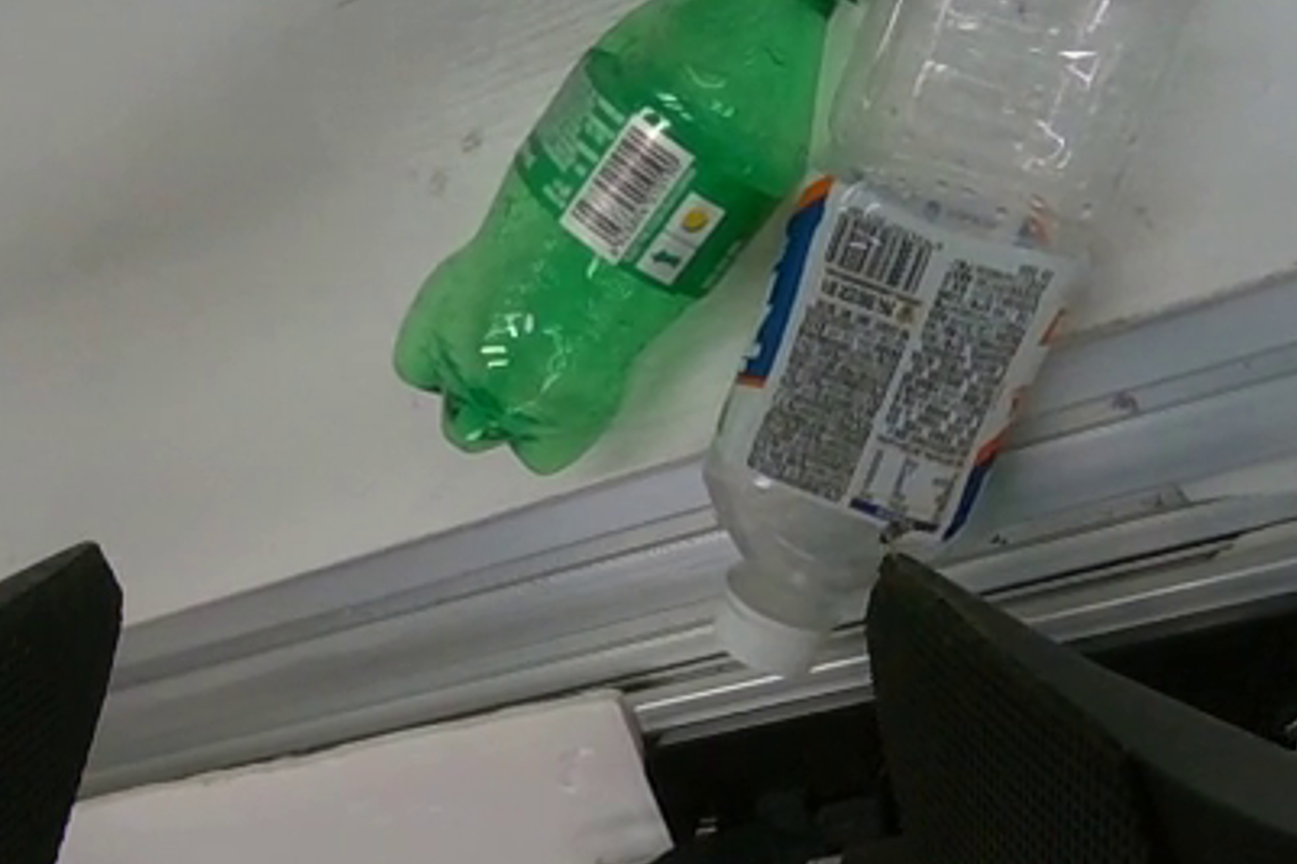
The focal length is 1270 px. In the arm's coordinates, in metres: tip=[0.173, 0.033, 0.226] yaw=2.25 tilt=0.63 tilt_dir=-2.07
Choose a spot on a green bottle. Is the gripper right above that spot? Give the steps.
Green bottle: at (664, 153)
Where the gripper would land: (709, 295)
Error right in the image ≈ -0.009 m
Error up in the image ≈ 0.035 m
Image right, in the arm's axes = (cos(yaw), sin(yaw)) = (cos(2.25), sin(2.25)) = (-0.628, 0.778)
Image up, in the arm's axes = (-sin(yaw), cos(yaw)) = (-0.778, -0.628)
Move = error right * image right + error up * image up = -0.009 * (-0.628, 0.778) + 0.035 * (-0.778, -0.628) = (-0.022, -0.029) m
Goal = tip + move = (0.173, 0.033) + (-0.022, -0.029) = (0.151, 0.004) m
Distance to move = sqrt((-0.022)^2 + (-0.029)^2) = 0.036 m
Lined up (within 0.02 m)? 0.036 >= 0.02, so no
